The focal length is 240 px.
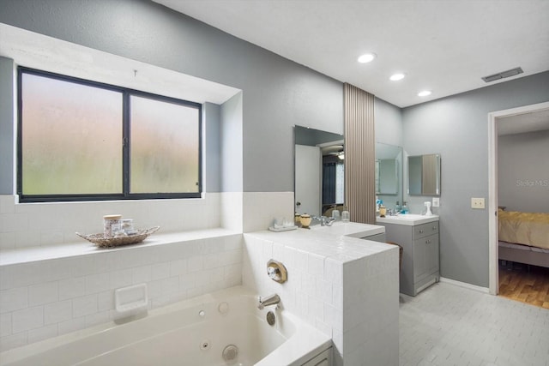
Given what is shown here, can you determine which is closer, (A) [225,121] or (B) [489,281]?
(A) [225,121]

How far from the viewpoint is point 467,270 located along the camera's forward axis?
3.10m

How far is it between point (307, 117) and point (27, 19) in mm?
2067

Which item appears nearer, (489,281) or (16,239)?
(16,239)

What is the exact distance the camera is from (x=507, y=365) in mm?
1769

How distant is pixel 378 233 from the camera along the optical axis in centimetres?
246

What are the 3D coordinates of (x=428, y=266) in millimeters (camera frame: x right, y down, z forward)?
(1981, 1071, 3125)

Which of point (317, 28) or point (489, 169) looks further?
point (489, 169)

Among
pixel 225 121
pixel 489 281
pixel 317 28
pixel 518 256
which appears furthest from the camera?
pixel 518 256

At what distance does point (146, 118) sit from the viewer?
2094mm

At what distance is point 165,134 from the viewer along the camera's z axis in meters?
2.20

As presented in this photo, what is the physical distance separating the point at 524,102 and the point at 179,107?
3719 millimetres

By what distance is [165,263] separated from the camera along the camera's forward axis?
66.0 inches

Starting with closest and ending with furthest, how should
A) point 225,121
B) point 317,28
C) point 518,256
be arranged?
point 317,28
point 225,121
point 518,256

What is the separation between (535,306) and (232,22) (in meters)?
4.10

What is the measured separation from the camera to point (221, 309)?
1711 millimetres

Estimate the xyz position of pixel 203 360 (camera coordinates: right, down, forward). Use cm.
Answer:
(-47, 119, 163)

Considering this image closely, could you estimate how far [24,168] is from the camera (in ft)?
5.28

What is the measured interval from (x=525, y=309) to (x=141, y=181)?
158 inches

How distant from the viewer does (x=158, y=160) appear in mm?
2150

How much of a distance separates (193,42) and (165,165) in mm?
1043

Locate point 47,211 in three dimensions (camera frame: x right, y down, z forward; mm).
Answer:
(-1500, 187, 1605)

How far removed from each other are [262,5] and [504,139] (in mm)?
5852
